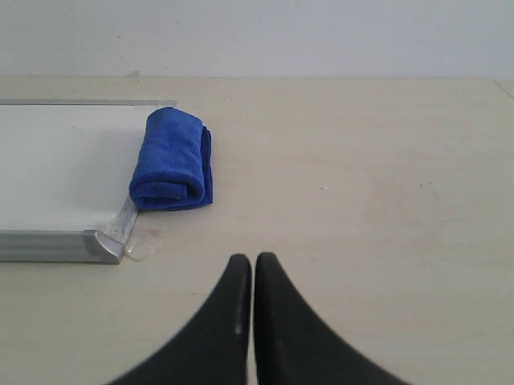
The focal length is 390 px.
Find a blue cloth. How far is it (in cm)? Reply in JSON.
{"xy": [172, 178], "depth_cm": 37.5}
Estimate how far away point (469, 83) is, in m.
0.639
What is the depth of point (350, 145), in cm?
49.1
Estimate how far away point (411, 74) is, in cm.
65.8
